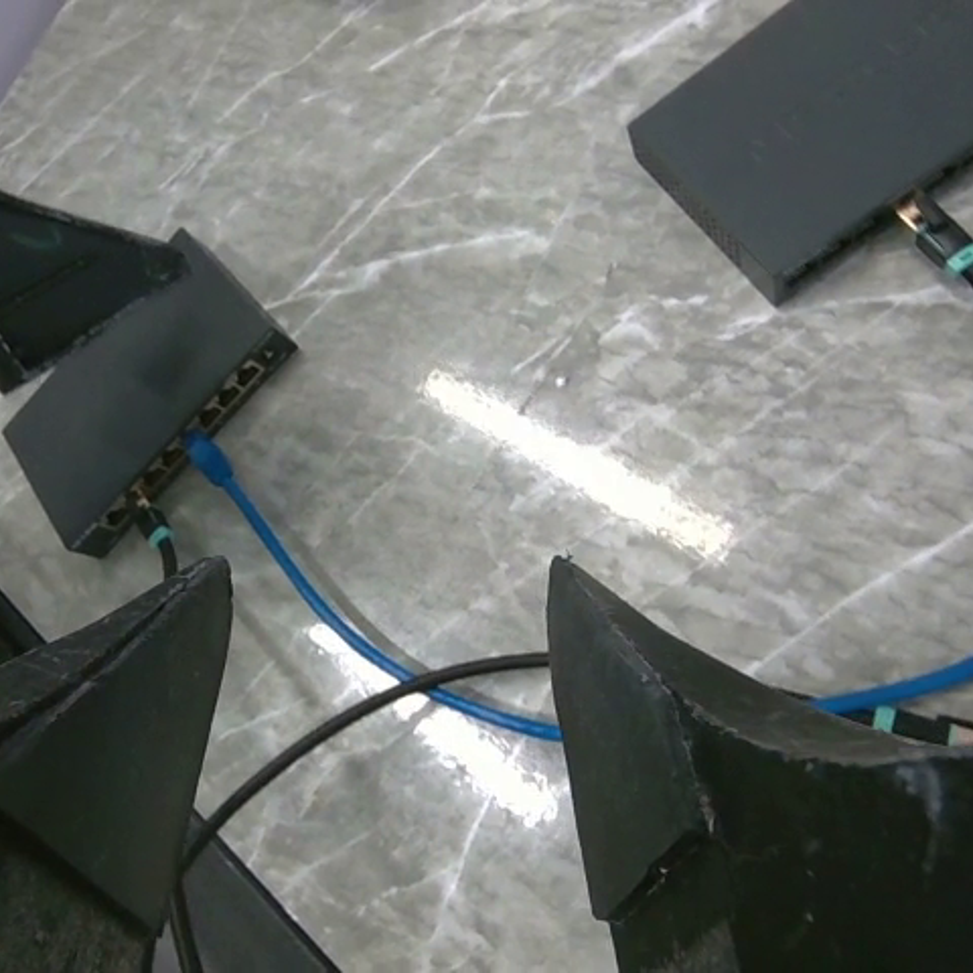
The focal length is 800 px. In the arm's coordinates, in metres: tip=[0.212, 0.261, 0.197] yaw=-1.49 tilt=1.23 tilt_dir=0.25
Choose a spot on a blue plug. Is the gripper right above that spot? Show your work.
Blue plug: at (211, 463)
Spot straight below the gripper: (609, 666)
Gap right in the picture ≈ -0.182 m
Gap up in the picture ≈ 0.101 m
Picture right, in the arm's axes = (cos(yaw), sin(yaw)) = (cos(-1.49), sin(-1.49)) = (0.081, -0.997)
Picture up, in the arm's axes = (-sin(yaw), cos(yaw)) = (0.997, 0.081)
Move = gap right × picture right + gap up × picture up = -0.182 × (0.081, -0.997) + 0.101 × (0.997, 0.081) = (0.086, 0.190) m
New position = tip + move = (0.212, 0.261) + (0.086, 0.190) = (0.298, 0.451) m
Length of the move = √(0.086² + 0.190²) = 0.209 m
Lined up (within 0.02 m)? 0.209 ≥ 0.02, so no
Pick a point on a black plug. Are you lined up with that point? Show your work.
Black plug: at (941, 240)
Spot straight below the gripper: (609, 666)
Gap right in the picture ≈ 0.134 m
Gap up in the picture ≈ 0.143 m
Picture right, in the arm's axes = (cos(yaw), sin(yaw)) = (cos(-1.49), sin(-1.49)) = (0.081, -0.997)
Picture up, in the arm's axes = (-sin(yaw), cos(yaw)) = (0.997, 0.081)
Move = gap right × picture right + gap up × picture up = 0.134 × (0.081, -0.997) + 0.143 × (0.997, 0.081) = (0.153, -0.122) m
New position = tip + move = (0.212, 0.261) + (0.153, -0.122) = (0.365, 0.139) m
Length of the move = √(0.153² + (-0.122)²) = 0.196 m
Lined up (within 0.02 m)? 0.196 ≥ 0.02, so no
